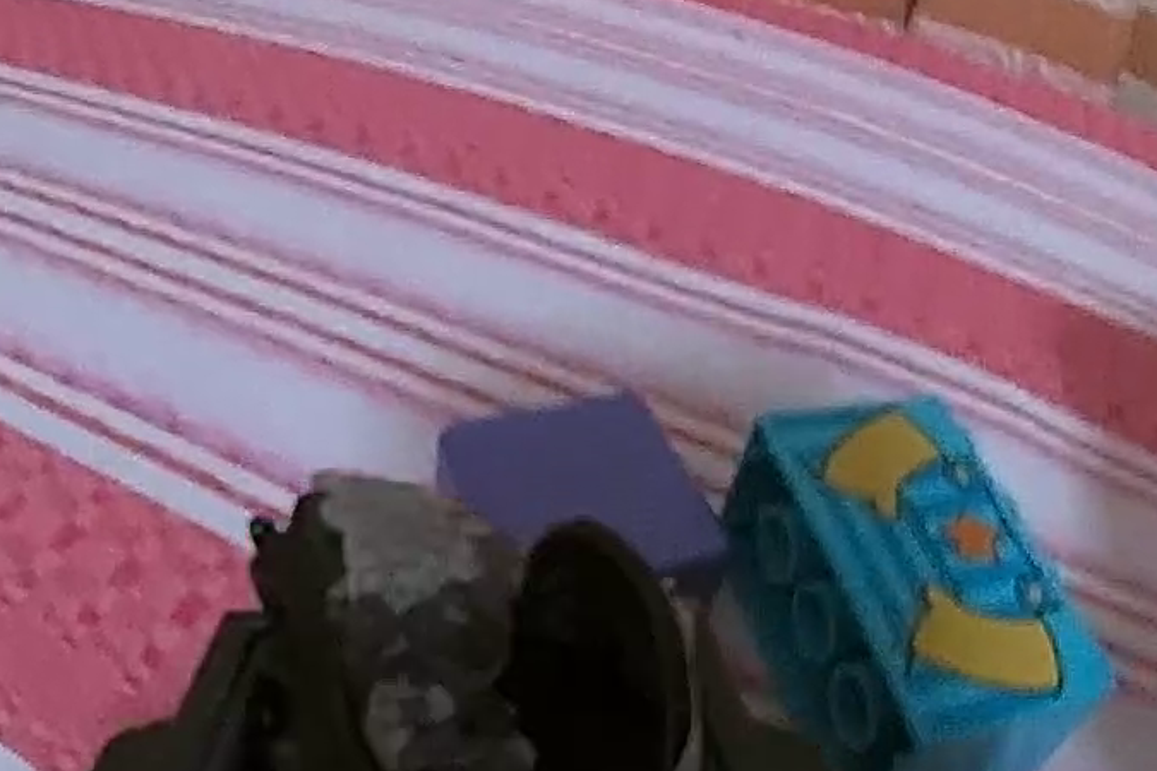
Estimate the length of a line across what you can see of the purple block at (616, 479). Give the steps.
True size ≈ 4.5 cm
Endpoints: (444, 431), (710, 506)
Size in the image = √((710 - 444)² + (506 - 431)²) = 276 px
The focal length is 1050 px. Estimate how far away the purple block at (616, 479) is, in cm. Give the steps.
Distance = focal length · true size / size in the image = 1050 · 4.5 / 276 = 17.1 cm
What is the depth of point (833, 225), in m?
0.267
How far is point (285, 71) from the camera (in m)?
0.308
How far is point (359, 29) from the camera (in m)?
0.334
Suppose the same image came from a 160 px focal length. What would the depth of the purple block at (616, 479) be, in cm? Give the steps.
Distance = focal length · true size / size in the image = 160 · 4.5 / 276 = 2.6 cm
